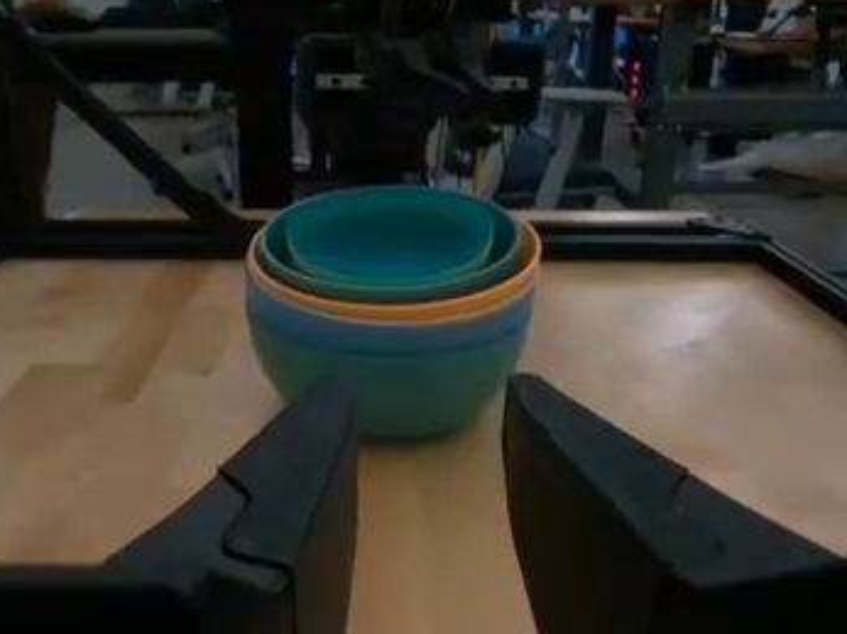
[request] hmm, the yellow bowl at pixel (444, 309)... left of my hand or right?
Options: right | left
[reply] right
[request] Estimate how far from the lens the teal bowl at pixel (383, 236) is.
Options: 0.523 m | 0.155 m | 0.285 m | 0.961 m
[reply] 0.523 m
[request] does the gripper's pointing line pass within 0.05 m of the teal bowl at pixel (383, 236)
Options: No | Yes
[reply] No
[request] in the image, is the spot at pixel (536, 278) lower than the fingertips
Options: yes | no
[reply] no
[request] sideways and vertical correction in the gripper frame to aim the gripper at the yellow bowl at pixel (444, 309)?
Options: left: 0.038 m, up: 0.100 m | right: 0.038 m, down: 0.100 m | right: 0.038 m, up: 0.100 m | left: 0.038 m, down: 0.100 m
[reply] right: 0.038 m, down: 0.100 m
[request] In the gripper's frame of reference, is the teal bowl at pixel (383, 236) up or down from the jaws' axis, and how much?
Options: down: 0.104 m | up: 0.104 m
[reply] down: 0.104 m
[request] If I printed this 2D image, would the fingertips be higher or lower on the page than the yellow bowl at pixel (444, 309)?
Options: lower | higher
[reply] lower
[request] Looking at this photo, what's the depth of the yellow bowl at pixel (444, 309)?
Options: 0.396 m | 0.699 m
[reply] 0.396 m
